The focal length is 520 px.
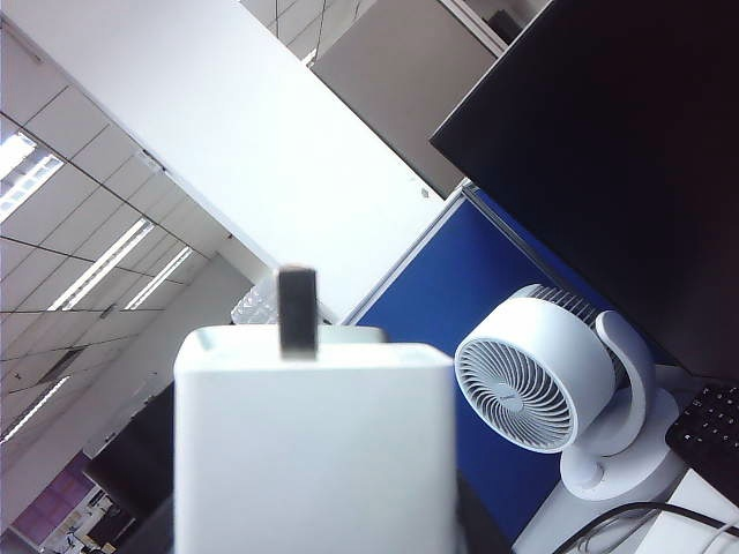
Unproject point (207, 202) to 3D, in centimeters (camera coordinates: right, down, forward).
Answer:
(-51.7, -22.3, 161.3)

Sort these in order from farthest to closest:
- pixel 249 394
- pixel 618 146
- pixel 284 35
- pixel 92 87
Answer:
pixel 284 35
pixel 92 87
pixel 618 146
pixel 249 394

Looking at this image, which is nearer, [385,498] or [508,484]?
[385,498]

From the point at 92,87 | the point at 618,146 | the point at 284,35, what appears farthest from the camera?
the point at 284,35

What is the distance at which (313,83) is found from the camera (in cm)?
169.1

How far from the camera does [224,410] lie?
0.261 feet

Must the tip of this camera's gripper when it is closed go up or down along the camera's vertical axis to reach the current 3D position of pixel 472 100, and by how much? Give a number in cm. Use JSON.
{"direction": "up", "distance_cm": 16.3}

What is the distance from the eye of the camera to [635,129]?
32.3 cm

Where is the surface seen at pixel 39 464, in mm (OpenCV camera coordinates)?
(-2477, 1396, 3875)

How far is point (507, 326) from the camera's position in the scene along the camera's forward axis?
642 mm

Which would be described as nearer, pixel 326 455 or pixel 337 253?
pixel 326 455

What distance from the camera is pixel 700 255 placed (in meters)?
0.373

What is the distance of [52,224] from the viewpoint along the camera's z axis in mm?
2410

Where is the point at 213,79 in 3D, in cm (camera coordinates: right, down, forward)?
(-50.0, -60.3, 162.0)

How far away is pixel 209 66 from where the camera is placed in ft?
5.316

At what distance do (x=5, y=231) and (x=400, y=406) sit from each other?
2.589 meters

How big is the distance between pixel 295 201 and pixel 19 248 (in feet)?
4.883

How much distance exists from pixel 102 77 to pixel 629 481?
1.666 meters

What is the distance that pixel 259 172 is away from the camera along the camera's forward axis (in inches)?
64.26

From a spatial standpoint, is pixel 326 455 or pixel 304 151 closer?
pixel 326 455

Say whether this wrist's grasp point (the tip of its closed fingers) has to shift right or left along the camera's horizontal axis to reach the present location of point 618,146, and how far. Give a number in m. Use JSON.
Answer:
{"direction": "right", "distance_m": 0.165}

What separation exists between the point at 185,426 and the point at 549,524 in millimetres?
764

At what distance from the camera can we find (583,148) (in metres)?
0.359

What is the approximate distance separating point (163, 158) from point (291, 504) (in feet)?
5.454

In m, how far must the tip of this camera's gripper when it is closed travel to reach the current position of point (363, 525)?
0.015

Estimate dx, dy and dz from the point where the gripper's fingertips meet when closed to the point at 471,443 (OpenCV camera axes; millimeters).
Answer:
(148, 208, 670)

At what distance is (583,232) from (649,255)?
0.171 ft
